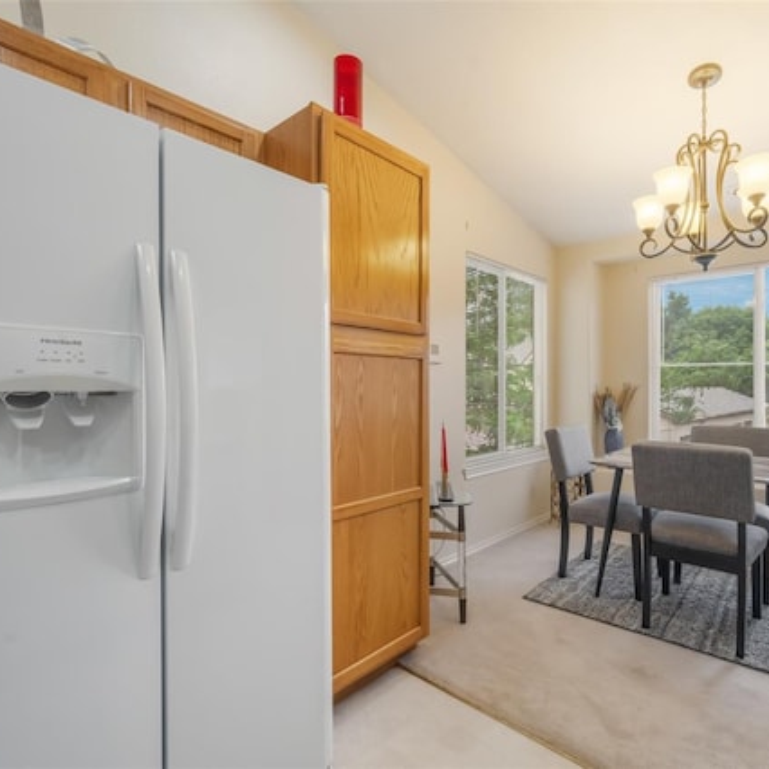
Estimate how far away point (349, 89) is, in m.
1.99
